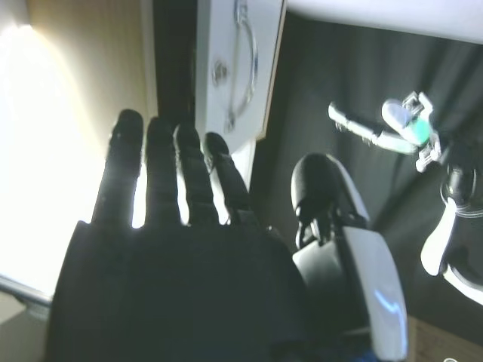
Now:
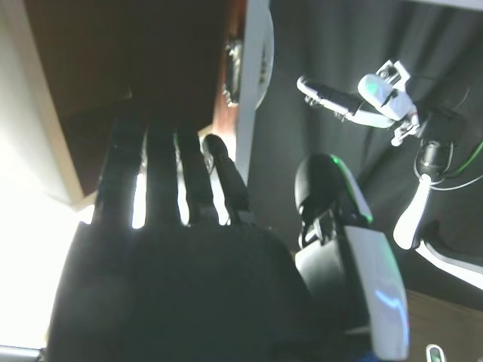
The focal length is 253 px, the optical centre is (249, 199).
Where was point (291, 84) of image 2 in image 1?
[325, 111]
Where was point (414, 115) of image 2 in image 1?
[436, 141]
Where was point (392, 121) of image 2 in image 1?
[415, 147]
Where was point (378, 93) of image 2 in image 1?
[404, 119]
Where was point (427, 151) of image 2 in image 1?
[451, 177]
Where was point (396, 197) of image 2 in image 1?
[424, 227]
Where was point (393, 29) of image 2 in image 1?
[425, 66]
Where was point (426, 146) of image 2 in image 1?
[451, 173]
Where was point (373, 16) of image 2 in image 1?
[406, 55]
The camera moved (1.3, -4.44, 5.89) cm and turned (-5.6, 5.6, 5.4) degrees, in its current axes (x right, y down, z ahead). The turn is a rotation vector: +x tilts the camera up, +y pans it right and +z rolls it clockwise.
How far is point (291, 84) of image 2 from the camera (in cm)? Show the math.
In image 1: (325, 111)
Lens distortion: small
Corrected for the turn = (325, 111) rotated by (5.6, -5.6, -5.4) degrees = (291, 79)
Parallax in y = 79 − 84 = -5 px, too small to triangulate
Depth by eye ≈ 92.8 cm
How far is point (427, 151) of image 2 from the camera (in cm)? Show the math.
In image 1: (451, 177)
Lens distortion: too large to triangulate
Depth by eye ≈ 51.0 cm
